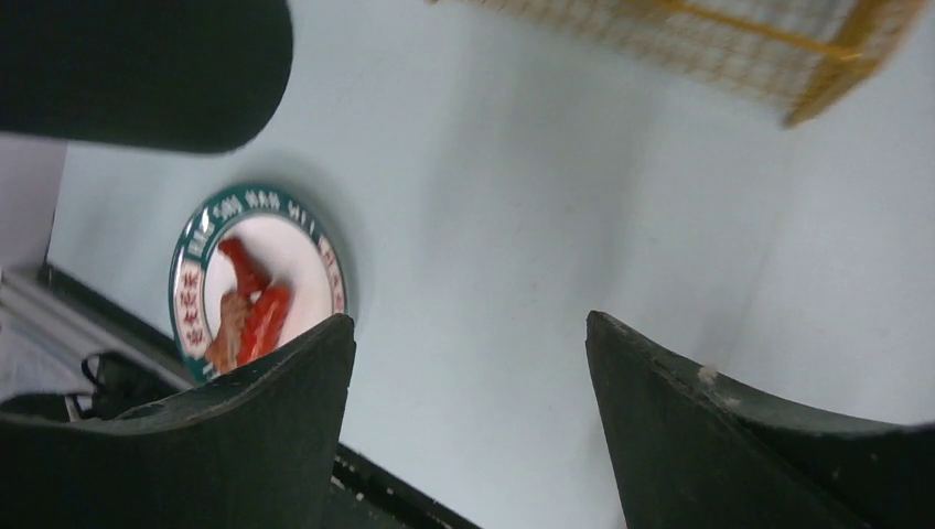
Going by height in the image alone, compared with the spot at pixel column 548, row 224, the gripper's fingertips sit lower.
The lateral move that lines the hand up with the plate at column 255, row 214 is 186 millimeters to the left.
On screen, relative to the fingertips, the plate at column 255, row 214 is higher.
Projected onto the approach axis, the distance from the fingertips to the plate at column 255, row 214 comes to 210 millimeters.
